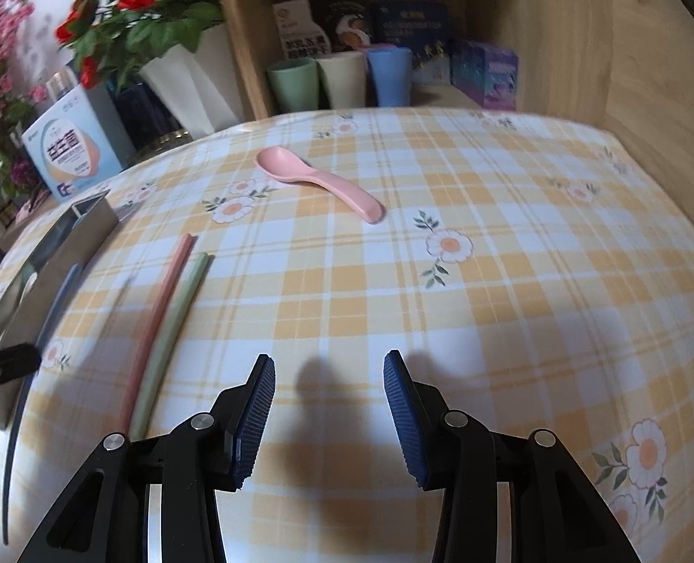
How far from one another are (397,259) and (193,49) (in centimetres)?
31.6

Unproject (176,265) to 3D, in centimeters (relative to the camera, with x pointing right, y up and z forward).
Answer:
(-12.5, 1.3, 20.1)

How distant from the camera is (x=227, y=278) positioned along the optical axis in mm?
189

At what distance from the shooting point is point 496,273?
0.166 metres

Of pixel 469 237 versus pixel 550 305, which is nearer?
pixel 550 305

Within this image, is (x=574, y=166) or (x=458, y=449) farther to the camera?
(x=574, y=166)

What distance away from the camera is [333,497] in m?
0.100

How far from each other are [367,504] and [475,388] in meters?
0.068

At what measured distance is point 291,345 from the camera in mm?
150

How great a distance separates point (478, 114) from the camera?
34.5cm

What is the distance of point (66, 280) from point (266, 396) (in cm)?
26.6

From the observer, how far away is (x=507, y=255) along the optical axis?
6.85 inches

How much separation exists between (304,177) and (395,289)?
0.416 feet

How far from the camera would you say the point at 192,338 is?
0.159 meters

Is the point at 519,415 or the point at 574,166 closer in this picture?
the point at 519,415

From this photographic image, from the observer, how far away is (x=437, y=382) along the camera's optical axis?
0.129 metres

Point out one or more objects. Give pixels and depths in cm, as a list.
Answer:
- pink spoon (338,187): 21.2 cm

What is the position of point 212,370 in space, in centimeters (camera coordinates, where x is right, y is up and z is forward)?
(-7.0, -4.7, 14.4)
